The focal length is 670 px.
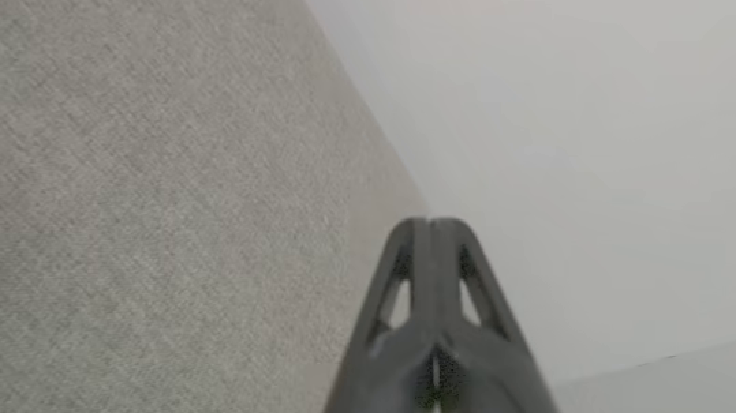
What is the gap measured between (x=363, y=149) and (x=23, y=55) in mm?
231

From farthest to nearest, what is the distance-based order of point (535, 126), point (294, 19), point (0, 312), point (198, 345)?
point (535, 126), point (294, 19), point (198, 345), point (0, 312)

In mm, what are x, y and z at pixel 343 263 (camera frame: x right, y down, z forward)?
(-12, 27, 333)

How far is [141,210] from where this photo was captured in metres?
0.230

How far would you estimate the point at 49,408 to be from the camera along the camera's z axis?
0.610 ft

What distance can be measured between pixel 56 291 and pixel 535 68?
0.502 m

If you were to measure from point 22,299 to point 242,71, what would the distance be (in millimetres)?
155

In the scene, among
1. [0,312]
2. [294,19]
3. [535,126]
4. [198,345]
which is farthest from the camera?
[535,126]

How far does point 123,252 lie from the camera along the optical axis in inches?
8.61

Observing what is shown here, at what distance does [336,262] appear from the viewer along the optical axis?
328 mm

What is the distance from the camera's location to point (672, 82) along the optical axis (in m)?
0.595

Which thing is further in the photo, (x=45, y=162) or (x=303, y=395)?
(x=303, y=395)

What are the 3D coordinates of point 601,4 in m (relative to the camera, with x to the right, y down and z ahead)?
(0.203, -0.177, 0.560)

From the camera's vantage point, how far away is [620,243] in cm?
72.5

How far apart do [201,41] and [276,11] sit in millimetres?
94

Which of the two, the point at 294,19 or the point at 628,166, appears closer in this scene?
the point at 294,19

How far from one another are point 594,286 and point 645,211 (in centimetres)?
12.1

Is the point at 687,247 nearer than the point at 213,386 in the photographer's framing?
No

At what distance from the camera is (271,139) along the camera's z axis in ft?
1.024

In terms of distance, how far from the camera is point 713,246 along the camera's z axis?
70.9 cm

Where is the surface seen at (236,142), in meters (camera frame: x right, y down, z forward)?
(-0.054, -0.028, 0.287)

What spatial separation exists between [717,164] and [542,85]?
20.0cm

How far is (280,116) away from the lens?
1.081ft
